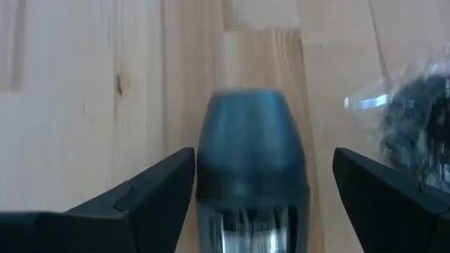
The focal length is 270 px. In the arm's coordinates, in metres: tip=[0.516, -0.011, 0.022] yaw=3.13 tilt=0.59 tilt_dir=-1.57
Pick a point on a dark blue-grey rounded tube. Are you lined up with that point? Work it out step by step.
Dark blue-grey rounded tube: at (251, 148)
Spot straight below the gripper: (269, 159)
Error right in the image ~ -0.007 m
Error up in the image ~ 0.003 m
Image right, in the arm's axes = (cos(yaw), sin(yaw)) = (cos(3.13), sin(3.13)) = (-1.000, 0.012)
Image up, in the arm's axes = (-sin(yaw), cos(yaw)) = (-0.012, -1.000)
Move = error right * image right + error up * image up = -0.007 * (-1.000, 0.012) + 0.003 * (-0.012, -1.000) = (0.007, -0.003) m
Target = tip + move = (0.516, -0.011) + (0.007, -0.003) = (0.523, -0.014) m
Length of the move = sqrt(0.007**2 + (-0.003)**2) = 0.008 m
Lined up (within 0.02 m)? 0.008 < 0.02, so yes
